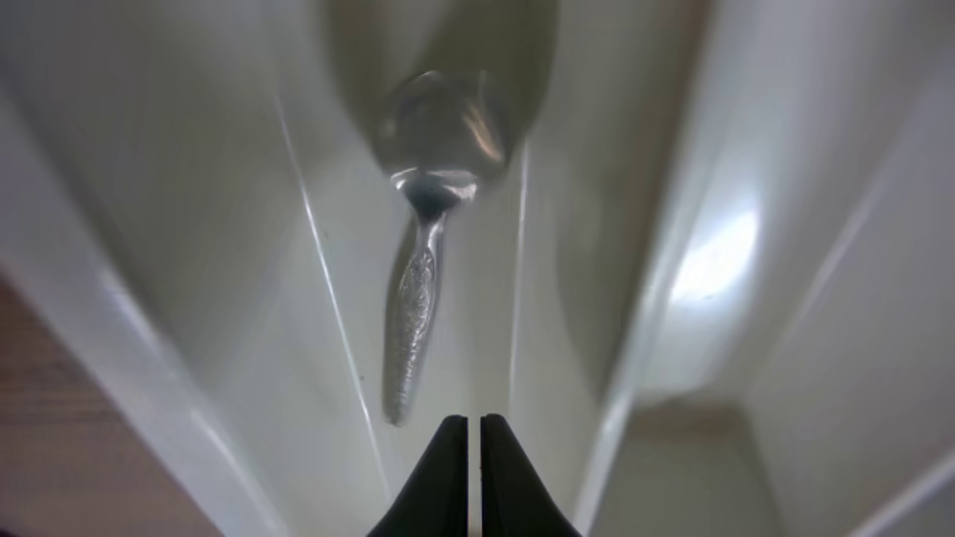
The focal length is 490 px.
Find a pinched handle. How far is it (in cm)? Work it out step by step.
Location: (415, 299)
Edge pixels: (388, 313), (430, 323)
Apparent size = sqrt((430 - 388)^2 + (323 - 313)^2) = 43 px
True size: about 1.2 cm
Distance = focal length * true size / apparent size = 490 * 1.2 / 43 = 13.7 cm
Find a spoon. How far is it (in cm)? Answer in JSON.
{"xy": [442, 136], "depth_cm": 10.4}
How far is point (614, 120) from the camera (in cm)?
10.3
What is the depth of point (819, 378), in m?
0.132
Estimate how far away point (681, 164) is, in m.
0.109
